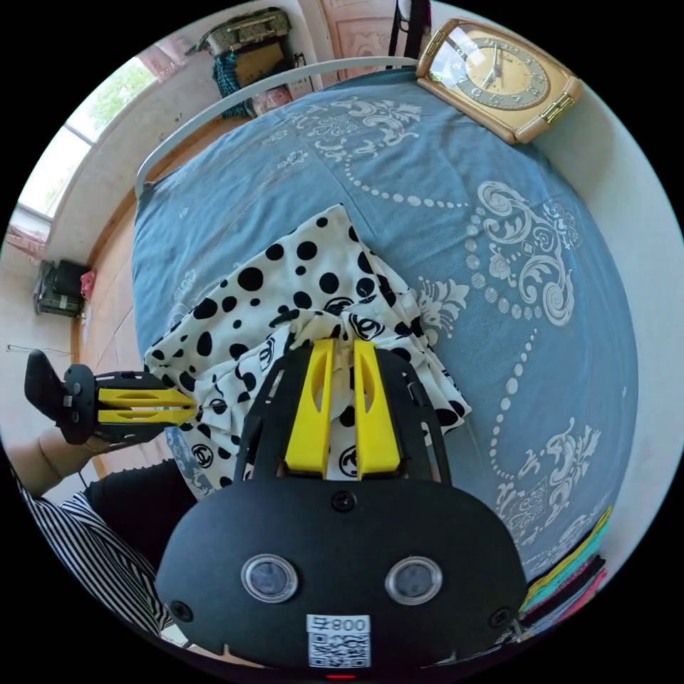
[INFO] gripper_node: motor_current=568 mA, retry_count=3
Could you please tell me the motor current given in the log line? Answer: It's 568 mA.
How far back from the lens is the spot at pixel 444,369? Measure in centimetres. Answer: Around 20.3 cm.
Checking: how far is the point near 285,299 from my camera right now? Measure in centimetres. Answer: Around 21.0 cm.
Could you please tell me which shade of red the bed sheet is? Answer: It's actually blue, with pale patterns.
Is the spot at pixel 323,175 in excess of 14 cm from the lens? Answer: Yep.
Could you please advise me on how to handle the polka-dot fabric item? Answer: Please grip it gently by an edge and lift it slowly so that the fabric doesn't snag or bunch up.
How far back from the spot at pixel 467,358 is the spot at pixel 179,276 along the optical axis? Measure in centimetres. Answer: Around 4.7 cm.
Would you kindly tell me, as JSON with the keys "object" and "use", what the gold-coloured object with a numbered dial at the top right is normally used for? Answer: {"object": "clock", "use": "telling the time"}
